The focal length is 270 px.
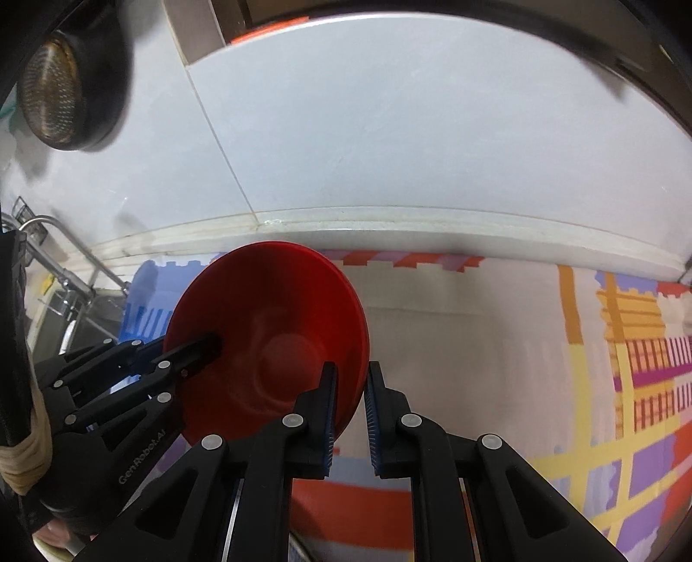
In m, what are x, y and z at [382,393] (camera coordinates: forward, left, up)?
(0.091, -0.012, -0.034)

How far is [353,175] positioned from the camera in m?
0.224

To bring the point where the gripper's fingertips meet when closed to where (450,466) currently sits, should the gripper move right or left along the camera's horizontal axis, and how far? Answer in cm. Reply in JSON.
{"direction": "right", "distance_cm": 2.5}

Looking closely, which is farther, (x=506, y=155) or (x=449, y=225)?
(x=449, y=225)

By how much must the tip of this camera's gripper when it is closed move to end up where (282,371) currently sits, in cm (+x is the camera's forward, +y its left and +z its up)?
(3.1, 4.4, -1.0)

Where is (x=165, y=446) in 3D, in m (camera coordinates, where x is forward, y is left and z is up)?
(0.075, 0.073, -0.059)

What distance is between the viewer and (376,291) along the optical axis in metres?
0.265

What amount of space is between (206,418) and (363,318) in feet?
0.336

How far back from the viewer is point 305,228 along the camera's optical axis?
0.915 feet

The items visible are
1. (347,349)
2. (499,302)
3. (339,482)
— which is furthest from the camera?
(499,302)

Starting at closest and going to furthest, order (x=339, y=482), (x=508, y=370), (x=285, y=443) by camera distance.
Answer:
(x=285, y=443) → (x=339, y=482) → (x=508, y=370)

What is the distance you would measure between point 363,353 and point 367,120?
175 mm

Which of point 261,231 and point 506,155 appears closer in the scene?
point 506,155

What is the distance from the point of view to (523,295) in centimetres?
23.8

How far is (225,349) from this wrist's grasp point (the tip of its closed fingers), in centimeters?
8.5

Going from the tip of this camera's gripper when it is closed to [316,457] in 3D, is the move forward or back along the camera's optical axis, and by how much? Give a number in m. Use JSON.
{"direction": "back", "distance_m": 0.063}

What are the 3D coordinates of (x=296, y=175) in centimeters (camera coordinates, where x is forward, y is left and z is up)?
(23.0, 5.0, 11.5)

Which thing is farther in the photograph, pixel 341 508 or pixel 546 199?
pixel 546 199

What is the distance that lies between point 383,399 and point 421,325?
0.542 feet

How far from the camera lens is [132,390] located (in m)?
0.088

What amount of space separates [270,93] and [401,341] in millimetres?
242

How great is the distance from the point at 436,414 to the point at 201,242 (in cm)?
33.6

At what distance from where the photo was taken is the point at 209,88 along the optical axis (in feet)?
0.477

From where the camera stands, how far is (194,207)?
0.272m

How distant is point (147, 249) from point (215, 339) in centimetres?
32.7

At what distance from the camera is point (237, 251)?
0.456ft

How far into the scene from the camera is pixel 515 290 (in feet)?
0.791
